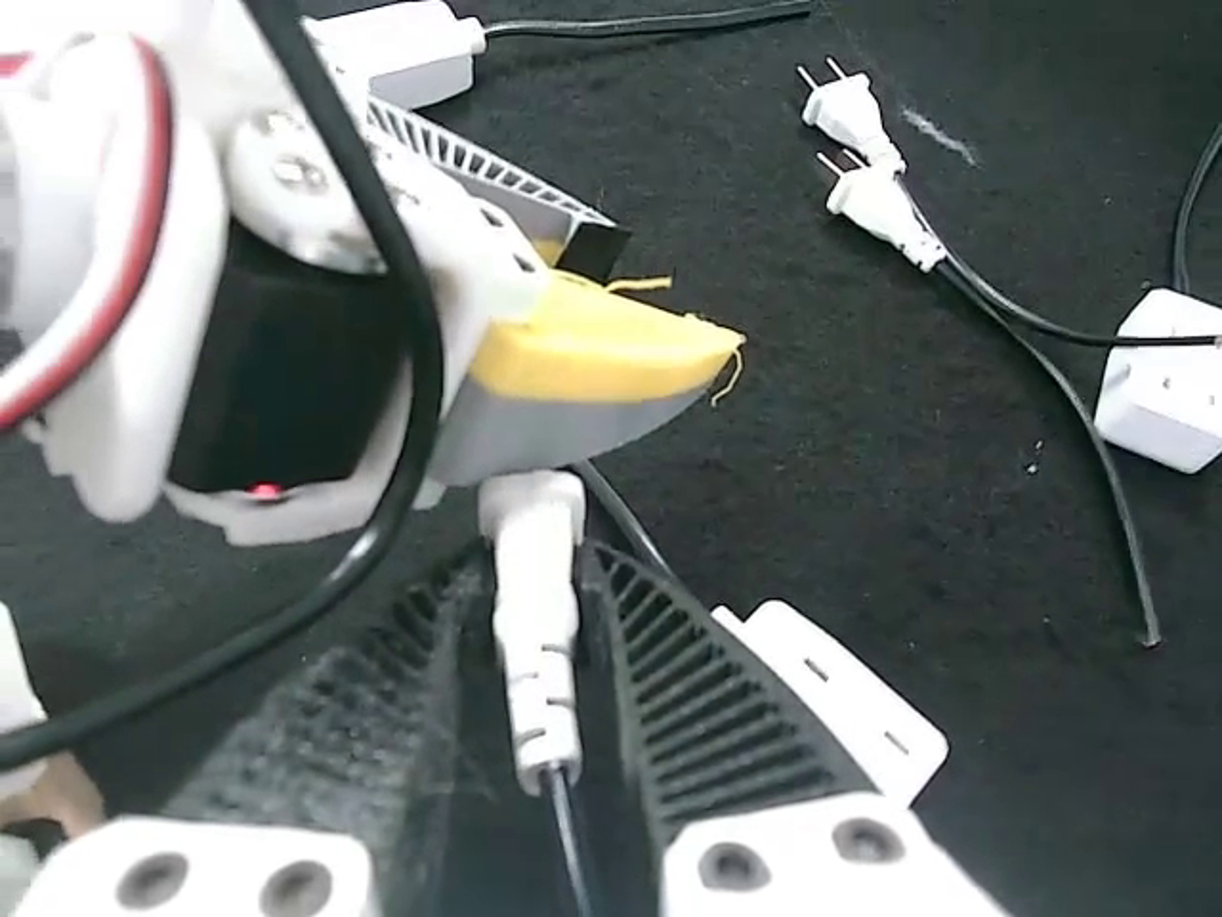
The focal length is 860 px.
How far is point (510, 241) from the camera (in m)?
0.109
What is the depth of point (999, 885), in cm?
19.1
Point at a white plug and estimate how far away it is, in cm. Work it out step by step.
Position in the image: (531, 514)
Endpoints: (532, 472), (532, 793)
Size in pixels = 793 - 472 = 321 px
Physical size ~ 4.3 cm
Depth = focal length * physical size / size in pixels = 860 * 4.3 / 321 = 11.5 cm
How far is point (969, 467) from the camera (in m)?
0.244
